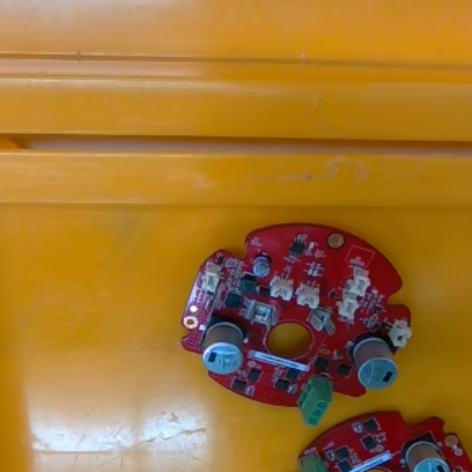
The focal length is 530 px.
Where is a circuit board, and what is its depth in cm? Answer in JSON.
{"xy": [338, 290], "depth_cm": 21.2}
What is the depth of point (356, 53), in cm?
19.6
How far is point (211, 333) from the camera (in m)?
0.217
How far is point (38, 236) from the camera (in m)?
0.215
